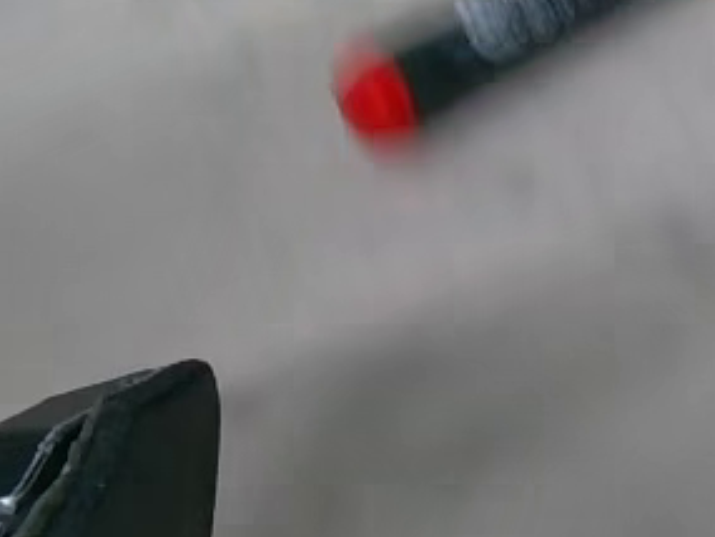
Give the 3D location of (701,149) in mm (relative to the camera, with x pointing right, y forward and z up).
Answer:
(59, 166, 20)

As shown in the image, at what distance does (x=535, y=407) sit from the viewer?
125 mm

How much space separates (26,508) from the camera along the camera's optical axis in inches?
2.67

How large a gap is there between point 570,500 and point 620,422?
0.044 feet

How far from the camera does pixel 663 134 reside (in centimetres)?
17.1

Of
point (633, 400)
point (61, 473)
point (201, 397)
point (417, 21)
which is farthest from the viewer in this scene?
point (417, 21)

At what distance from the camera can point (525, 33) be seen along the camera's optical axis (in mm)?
193

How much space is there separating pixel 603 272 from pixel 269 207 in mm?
56

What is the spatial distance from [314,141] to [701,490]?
0.10 metres

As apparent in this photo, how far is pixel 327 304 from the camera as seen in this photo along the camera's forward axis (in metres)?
0.14

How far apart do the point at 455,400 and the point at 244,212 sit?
56mm

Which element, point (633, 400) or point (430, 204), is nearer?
point (633, 400)

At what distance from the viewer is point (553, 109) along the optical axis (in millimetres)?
181

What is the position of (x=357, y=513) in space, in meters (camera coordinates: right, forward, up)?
(0.000, 0.115, -0.028)

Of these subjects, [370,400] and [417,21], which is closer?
[370,400]

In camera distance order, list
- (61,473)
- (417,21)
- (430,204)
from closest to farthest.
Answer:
1. (61,473)
2. (430,204)
3. (417,21)

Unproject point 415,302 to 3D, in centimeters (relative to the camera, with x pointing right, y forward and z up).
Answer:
(0.9, 14.3, -0.5)

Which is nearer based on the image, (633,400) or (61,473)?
(61,473)

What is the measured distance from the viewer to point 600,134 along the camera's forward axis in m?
0.17

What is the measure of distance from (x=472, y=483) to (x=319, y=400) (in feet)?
0.08

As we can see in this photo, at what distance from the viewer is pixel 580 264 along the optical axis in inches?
5.77

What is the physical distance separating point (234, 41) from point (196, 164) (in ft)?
0.15

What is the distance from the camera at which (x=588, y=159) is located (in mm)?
167
